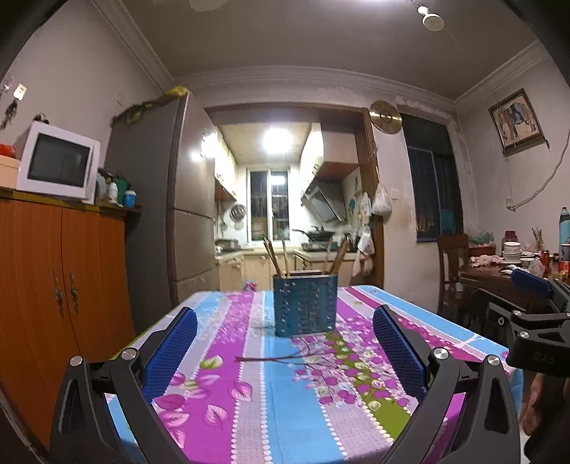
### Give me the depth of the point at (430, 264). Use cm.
It's roughly 171.1 cm from the lens.

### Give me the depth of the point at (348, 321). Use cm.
It's roughly 54.2 cm from the lens.

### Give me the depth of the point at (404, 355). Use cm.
It's roughly 7.3 cm from the lens.

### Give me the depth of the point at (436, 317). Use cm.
It's roughly 47.4 cm from the lens.

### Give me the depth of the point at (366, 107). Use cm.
It's roughly 167.1 cm from the lens.

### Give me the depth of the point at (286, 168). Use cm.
It's roughly 387.2 cm from the lens.

